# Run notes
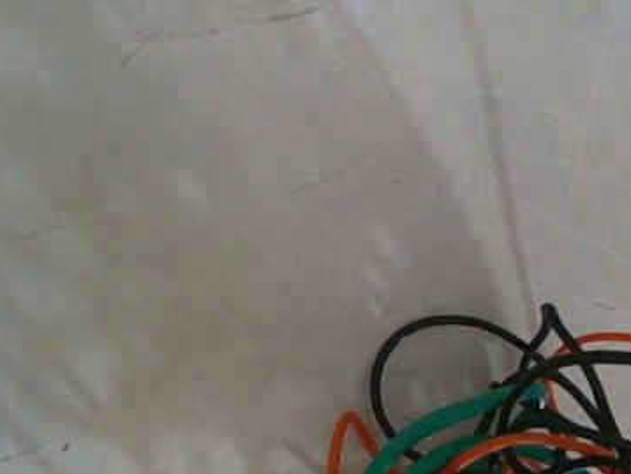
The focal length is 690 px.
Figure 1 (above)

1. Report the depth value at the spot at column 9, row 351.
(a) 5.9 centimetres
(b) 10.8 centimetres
b
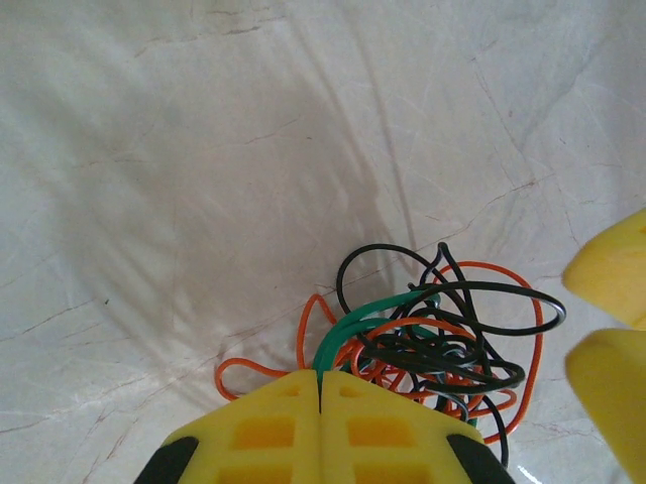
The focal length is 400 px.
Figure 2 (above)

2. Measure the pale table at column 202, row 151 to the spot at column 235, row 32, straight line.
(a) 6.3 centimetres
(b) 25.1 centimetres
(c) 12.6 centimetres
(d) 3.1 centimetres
d
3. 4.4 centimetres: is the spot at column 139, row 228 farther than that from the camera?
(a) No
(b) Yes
b
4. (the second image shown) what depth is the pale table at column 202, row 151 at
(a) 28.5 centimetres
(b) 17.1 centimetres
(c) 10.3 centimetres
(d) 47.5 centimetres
c
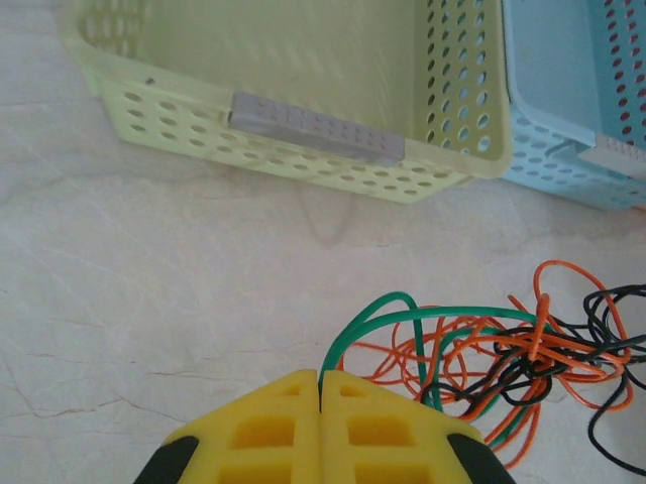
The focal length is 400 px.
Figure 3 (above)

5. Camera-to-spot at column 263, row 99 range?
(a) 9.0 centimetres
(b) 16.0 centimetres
b
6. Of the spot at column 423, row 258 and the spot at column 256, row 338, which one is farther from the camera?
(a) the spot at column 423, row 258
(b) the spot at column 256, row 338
a
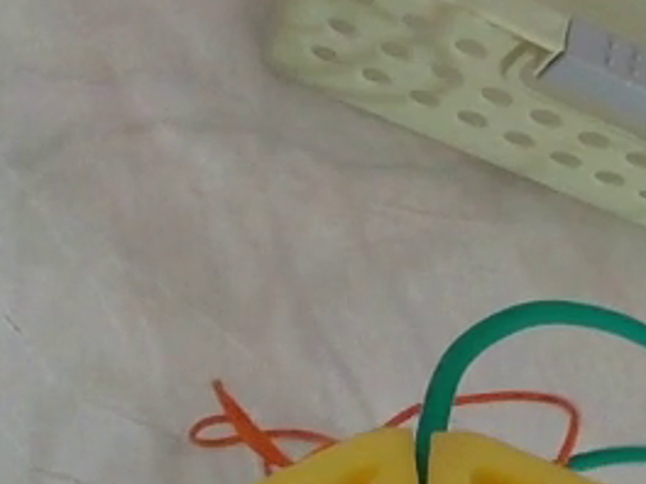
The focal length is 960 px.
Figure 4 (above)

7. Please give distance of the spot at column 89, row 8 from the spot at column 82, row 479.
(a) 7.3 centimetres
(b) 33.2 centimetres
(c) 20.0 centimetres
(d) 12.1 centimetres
d
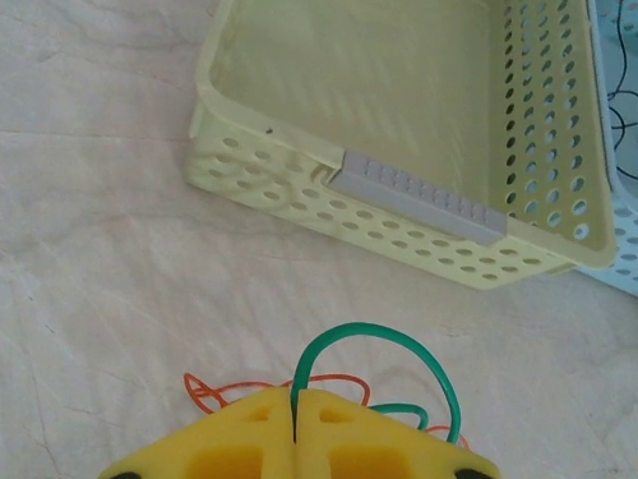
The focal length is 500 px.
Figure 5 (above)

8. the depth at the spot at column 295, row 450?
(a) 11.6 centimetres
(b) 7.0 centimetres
b
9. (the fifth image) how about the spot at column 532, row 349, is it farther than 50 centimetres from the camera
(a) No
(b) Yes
a
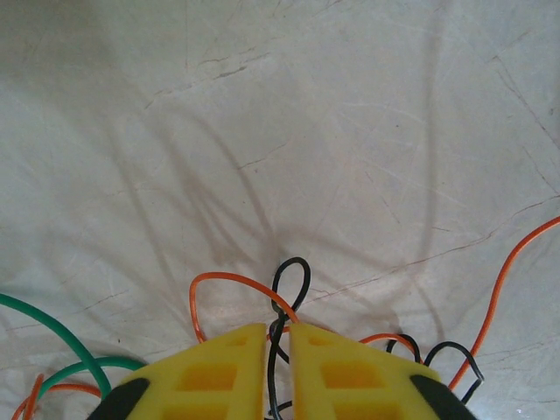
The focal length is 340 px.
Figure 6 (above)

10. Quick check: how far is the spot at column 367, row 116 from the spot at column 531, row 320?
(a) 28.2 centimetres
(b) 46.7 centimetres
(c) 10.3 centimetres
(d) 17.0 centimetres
c
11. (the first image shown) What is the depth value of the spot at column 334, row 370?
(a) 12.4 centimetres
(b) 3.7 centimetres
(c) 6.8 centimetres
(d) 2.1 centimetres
a
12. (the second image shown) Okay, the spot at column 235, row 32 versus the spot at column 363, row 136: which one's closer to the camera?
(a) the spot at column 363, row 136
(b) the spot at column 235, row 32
b
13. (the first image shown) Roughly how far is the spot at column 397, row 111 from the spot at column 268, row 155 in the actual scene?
2.4 centimetres
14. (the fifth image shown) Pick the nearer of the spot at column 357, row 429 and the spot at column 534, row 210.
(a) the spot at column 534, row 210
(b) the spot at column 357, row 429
b
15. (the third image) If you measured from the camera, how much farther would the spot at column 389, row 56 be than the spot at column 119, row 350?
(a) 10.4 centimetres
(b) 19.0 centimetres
a
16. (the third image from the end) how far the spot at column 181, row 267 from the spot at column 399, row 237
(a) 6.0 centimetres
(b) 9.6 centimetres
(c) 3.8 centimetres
a
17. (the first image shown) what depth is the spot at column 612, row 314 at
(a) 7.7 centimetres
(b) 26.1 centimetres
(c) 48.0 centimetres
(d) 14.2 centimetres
d
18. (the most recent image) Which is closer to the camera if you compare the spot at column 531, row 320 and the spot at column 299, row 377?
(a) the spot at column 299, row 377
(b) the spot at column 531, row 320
a
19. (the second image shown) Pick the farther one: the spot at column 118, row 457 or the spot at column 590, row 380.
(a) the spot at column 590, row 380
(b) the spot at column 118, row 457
b
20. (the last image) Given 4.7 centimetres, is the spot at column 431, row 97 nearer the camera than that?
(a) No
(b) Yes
a
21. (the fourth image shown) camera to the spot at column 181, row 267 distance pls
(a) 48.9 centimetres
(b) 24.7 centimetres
b
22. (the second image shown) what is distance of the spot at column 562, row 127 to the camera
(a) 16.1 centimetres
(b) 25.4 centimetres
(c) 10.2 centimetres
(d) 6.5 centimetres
a
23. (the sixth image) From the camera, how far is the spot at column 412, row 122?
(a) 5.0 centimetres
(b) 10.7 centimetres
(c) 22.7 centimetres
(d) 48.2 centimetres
b
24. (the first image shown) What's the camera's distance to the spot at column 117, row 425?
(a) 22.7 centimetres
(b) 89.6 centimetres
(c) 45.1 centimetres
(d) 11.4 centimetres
d
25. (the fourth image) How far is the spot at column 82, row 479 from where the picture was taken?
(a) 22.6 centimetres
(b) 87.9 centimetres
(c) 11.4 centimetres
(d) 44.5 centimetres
a
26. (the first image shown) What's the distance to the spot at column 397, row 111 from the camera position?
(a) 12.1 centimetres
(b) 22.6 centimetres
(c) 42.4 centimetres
a
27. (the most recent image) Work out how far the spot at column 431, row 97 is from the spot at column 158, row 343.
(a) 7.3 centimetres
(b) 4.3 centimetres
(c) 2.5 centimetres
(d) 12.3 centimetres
d
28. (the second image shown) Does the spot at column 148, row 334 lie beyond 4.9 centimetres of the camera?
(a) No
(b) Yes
b
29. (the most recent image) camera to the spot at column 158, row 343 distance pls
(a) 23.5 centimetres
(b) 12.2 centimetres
b
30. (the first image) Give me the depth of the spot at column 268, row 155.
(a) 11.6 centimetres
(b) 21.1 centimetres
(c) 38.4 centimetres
a
